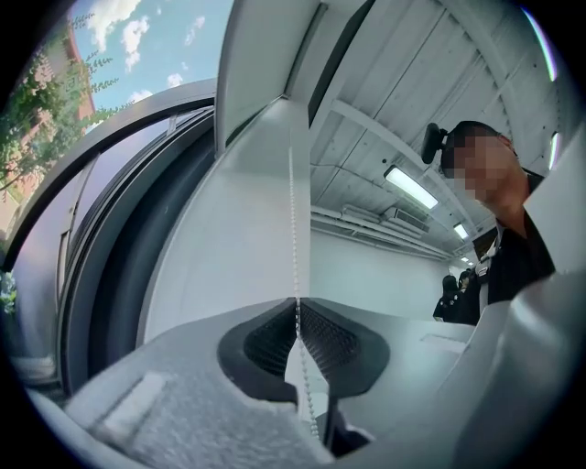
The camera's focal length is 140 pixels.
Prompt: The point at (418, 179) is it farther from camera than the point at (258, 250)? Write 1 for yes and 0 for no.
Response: 1

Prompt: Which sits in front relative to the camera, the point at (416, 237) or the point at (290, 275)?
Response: The point at (290, 275)

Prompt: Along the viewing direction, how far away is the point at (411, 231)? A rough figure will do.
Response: Approximately 2.3 m

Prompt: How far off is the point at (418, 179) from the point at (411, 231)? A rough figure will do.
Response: Approximately 1.2 m

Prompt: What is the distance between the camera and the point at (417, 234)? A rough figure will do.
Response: Approximately 2.3 m

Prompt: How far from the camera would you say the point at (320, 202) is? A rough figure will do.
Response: Approximately 2.1 m

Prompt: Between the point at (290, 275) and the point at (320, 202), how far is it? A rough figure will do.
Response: Approximately 2.1 m

